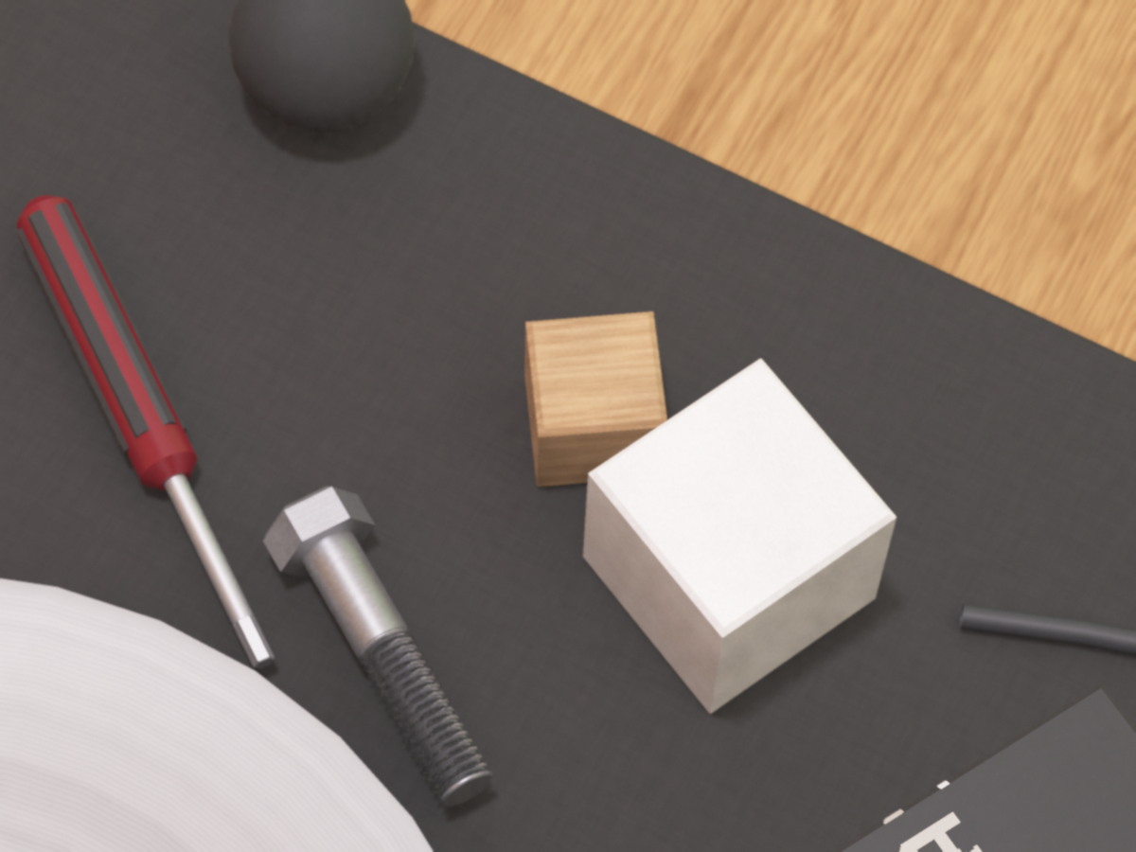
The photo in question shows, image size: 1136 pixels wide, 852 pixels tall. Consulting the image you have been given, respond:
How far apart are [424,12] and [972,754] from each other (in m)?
1.01

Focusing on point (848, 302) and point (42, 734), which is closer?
point (42, 734)

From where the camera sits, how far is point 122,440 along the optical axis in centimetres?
70.6

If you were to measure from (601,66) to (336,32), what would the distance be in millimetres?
930

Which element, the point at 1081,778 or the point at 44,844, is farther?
the point at 44,844

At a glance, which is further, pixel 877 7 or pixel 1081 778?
pixel 877 7

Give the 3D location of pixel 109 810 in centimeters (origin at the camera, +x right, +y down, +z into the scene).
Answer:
(-9.0, 7.5, 67.1)

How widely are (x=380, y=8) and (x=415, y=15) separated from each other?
936 mm

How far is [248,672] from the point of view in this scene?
26.46 inches

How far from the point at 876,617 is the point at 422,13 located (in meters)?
0.99

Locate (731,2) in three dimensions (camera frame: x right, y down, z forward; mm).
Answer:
(79, -205, 1658)

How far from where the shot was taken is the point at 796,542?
66.2cm

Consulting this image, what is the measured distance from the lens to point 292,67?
0.72 meters

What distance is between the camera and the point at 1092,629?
697 mm

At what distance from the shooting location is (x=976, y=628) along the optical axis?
0.70m

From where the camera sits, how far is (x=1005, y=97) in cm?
163.8

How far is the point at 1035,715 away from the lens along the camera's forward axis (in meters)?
0.69
